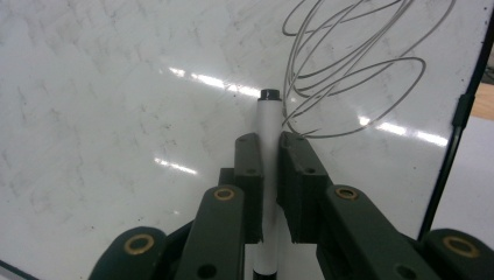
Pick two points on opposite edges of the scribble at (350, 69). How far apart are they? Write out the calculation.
Physical span ≈ 5.3 cm
Opposite edges: (287, 69), (424, 69)
Apparent span = 424 - 287 = 137 px
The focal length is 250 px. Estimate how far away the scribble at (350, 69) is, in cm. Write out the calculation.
Distance = focal length * physical span / apparent span = 250 * 5.3 / 137 = 9.7 cm
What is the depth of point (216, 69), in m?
0.117
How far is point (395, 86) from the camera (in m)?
0.100
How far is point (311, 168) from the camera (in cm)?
7.5
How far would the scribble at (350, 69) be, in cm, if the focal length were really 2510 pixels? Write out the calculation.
Distance = focal length * physical span / apparent span = 2510 * 5.3 / 137 = 97.1 cm
